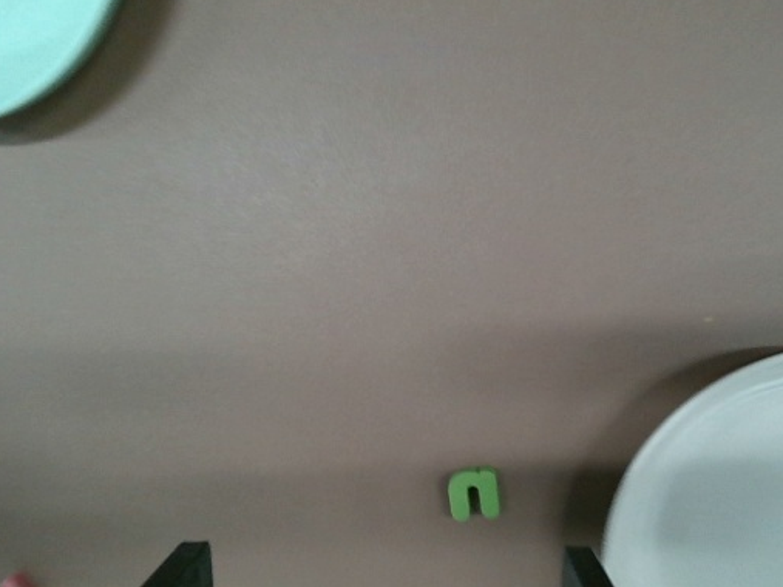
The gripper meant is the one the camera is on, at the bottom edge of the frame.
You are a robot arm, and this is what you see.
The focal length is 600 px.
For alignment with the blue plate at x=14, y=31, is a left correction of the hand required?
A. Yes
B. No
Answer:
A.
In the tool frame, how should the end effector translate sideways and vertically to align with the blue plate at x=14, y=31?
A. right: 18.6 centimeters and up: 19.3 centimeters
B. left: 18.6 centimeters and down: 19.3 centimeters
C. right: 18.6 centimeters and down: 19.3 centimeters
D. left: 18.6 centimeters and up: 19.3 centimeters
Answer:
D.
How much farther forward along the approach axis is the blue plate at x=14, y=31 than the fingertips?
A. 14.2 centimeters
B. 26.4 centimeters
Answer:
A.
